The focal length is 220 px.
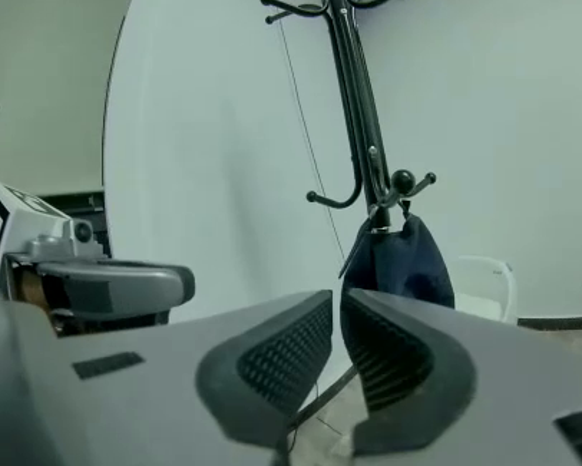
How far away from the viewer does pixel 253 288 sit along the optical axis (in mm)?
830

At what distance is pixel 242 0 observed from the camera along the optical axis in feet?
2.26

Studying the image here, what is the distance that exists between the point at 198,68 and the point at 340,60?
2.140ft

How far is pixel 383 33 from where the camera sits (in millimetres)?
1105

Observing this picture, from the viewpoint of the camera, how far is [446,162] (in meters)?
1.05

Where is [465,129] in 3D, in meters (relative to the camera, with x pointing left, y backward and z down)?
(-1.007, -0.906, -0.570)

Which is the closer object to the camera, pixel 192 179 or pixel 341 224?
pixel 192 179

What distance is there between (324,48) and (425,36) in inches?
28.97

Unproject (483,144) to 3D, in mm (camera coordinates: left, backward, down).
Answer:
(-1077, -847, -460)

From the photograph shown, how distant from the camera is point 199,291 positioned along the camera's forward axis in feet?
2.35

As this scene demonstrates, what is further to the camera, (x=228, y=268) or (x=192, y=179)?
(x=228, y=268)

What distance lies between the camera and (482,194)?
36.57 inches

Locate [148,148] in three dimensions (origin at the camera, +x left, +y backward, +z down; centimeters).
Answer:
(45.0, -59.6, -23.7)

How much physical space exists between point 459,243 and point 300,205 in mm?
1019

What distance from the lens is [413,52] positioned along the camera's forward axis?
0.99 metres

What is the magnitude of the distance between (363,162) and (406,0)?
182.3cm

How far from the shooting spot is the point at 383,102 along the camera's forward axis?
4.188 ft

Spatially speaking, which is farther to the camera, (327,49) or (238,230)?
(327,49)

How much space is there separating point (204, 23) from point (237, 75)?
27.2cm

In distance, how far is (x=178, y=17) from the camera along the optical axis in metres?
0.56

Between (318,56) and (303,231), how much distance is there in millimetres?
989
